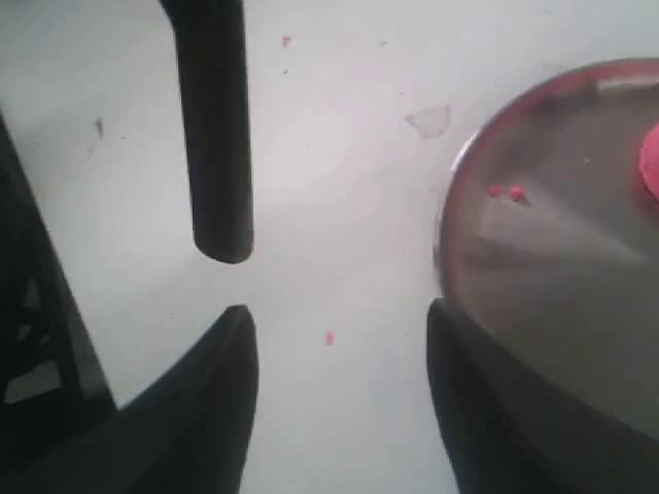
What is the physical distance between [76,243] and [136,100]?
0.378 feet

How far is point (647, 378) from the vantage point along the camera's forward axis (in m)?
0.296

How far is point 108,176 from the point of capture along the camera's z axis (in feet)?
1.209

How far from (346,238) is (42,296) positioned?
20.8 centimetres

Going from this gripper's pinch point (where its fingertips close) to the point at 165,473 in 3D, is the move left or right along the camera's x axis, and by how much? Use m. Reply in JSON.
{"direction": "left", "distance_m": 0.020}

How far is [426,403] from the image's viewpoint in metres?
0.096

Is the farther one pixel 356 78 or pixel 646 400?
pixel 356 78

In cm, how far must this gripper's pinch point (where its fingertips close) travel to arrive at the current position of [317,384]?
20.2

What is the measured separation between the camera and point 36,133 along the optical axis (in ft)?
1.264

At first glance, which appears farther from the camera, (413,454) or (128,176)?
(128,176)

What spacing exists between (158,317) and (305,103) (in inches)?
7.13

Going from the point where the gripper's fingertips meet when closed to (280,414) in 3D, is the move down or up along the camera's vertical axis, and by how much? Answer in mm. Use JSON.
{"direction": "down", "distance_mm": 82}

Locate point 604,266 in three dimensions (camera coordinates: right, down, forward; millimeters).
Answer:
(172, 25, 318)

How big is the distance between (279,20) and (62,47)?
17.4cm

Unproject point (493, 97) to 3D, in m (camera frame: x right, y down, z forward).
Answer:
(0.119, -0.092, 0.366)

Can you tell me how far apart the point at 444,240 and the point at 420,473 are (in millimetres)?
139

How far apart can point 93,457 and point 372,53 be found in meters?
0.359

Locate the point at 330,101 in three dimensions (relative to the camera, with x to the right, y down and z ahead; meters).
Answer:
(0.002, -0.091, 0.371)

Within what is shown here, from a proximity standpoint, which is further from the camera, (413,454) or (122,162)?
(122,162)

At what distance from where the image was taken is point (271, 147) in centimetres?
36.4

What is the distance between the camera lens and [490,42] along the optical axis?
0.379 metres

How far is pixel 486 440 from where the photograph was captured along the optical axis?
6.9 centimetres

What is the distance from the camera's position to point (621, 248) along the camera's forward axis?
1.051ft

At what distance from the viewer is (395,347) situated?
31.4 cm

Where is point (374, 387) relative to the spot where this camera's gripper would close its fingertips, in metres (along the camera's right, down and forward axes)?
(0.029, 0.066, 0.188)
